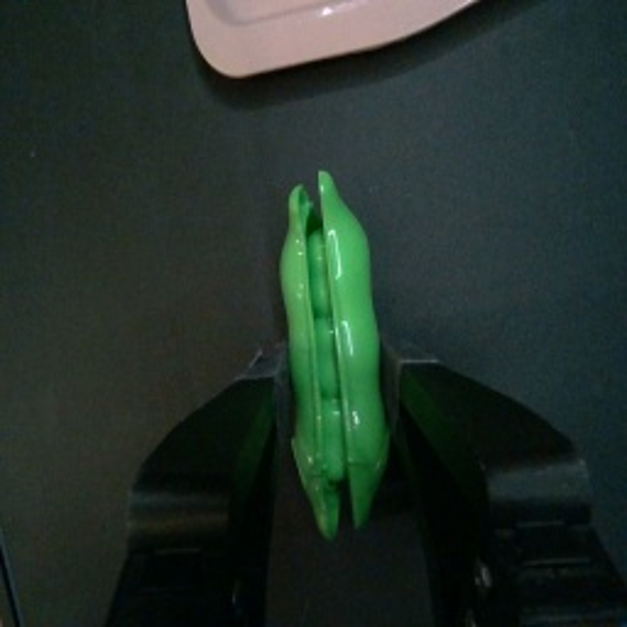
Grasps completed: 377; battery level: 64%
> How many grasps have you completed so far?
377 grasps
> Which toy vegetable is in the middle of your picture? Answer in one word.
Peapod
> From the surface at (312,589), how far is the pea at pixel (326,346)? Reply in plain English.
From the surface at (312,589) to the pea at pixel (326,346) it is 3.4 inches.
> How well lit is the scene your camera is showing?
The scene is rather dim, with a dark overall look.
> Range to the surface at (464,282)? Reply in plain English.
In camera coordinates, the surface at (464,282) has a depth of 5.9 inches.
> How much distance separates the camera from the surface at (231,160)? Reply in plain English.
The image puts the surface at (231,160) at a depth of 6.3 inches.
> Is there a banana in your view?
No, there isn't.
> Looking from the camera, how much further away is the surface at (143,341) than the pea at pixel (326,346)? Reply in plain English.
The depth gap between the pea at pixel (326,346) and the farther surface at (143,341) is 1.5 inches.
